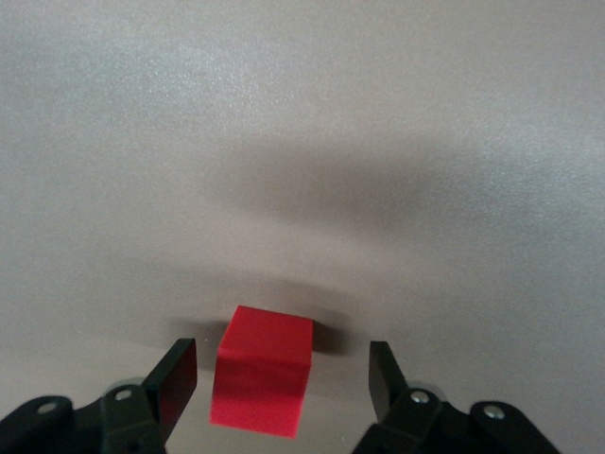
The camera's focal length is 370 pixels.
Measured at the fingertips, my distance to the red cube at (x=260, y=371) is 0.03 meters.
